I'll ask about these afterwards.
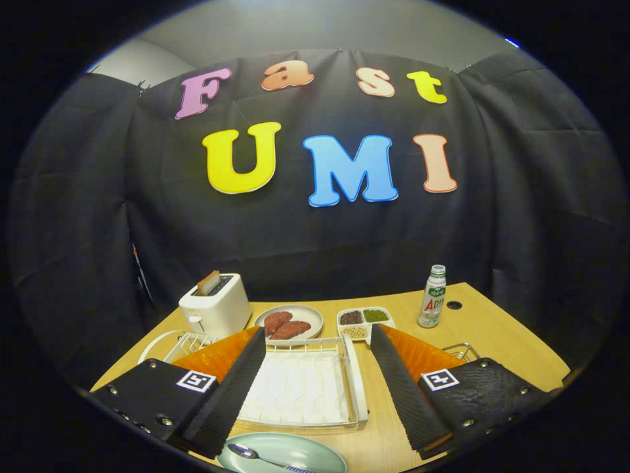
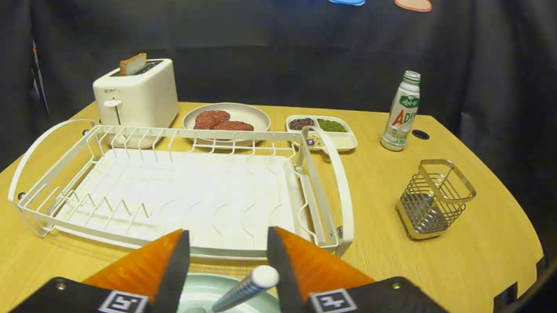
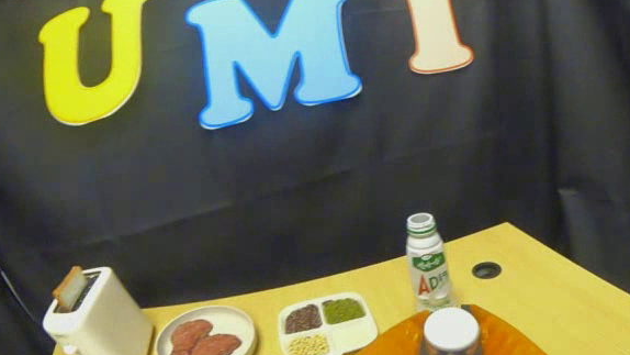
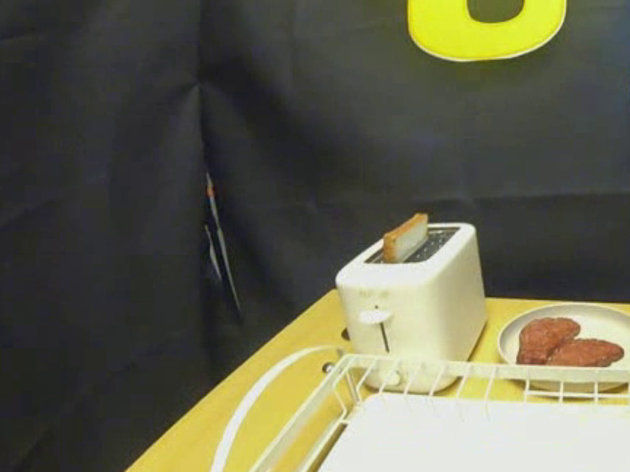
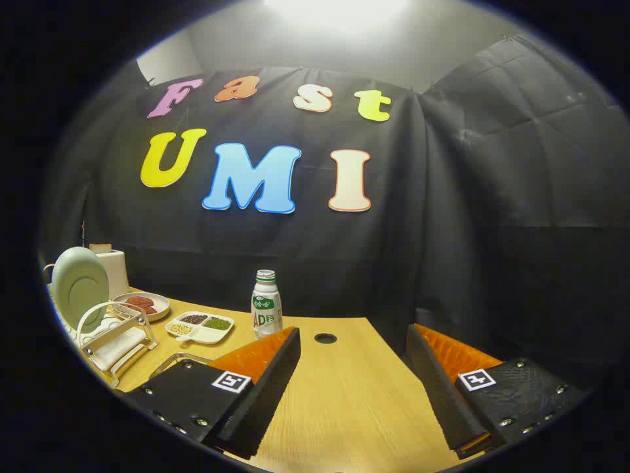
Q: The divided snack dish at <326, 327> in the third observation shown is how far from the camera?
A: Depth: 20.7 inches.
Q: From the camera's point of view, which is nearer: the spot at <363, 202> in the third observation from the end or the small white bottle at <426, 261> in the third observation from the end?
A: The small white bottle at <426, 261> in the third observation from the end is closest.
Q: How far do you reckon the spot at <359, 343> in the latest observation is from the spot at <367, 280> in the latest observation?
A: roughly 16.1 inches
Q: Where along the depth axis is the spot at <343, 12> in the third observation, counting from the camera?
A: Looks like 29.4 inches.
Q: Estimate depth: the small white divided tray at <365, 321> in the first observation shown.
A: I'd say 21.1 inches.
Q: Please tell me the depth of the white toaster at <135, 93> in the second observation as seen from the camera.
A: Maybe 15.3 inches.
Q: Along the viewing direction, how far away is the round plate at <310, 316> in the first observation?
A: Maybe 23.4 inches.
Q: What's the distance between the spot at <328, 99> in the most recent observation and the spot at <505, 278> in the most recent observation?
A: Close to 44.1 inches.
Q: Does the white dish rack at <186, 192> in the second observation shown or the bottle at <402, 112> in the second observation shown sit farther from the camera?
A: The bottle is deeper.
